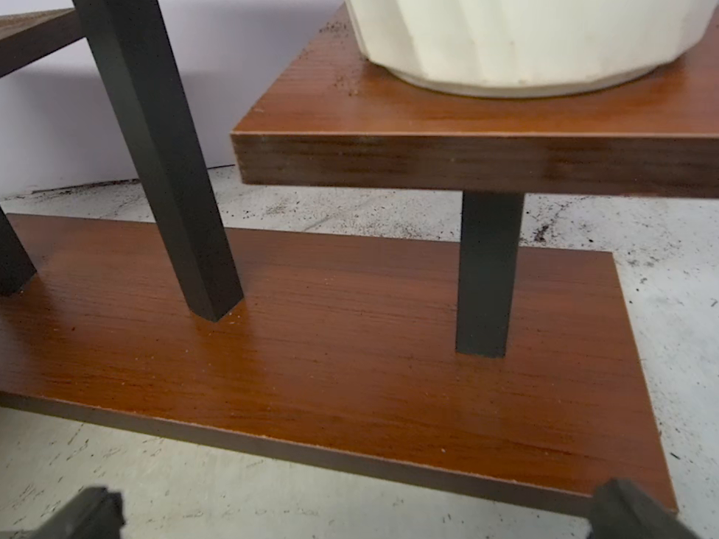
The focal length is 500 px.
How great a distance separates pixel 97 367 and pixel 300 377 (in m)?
0.116

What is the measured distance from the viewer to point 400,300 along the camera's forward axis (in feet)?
0.971

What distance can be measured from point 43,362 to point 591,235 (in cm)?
35.6

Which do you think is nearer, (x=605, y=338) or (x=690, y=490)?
(x=690, y=490)

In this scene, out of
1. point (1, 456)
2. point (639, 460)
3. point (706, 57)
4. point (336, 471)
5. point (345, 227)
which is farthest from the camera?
point (345, 227)

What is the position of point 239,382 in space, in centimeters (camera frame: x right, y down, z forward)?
(-6.2, 5.3, 26.1)

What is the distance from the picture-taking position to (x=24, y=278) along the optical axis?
342 millimetres

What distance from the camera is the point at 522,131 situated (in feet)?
0.388

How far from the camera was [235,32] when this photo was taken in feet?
1.296

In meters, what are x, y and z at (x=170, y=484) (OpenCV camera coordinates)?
(-0.089, 0.093, 0.240)

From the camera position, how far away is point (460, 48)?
0.121 meters

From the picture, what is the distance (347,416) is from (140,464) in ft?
0.344

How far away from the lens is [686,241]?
0.334m

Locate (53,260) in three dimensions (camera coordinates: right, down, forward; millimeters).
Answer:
(-224, -7, 359)

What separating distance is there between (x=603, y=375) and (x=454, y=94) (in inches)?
6.61

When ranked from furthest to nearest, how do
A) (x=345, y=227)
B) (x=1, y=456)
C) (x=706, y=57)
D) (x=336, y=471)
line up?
(x=345, y=227) > (x=1, y=456) > (x=336, y=471) > (x=706, y=57)

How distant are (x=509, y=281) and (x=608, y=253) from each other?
116 mm

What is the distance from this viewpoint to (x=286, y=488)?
0.234 meters

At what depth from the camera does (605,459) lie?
215mm

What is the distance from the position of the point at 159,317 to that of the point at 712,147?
11.17 inches

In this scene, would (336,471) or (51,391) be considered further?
(51,391)

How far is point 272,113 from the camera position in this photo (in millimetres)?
141

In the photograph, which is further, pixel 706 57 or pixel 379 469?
pixel 379 469
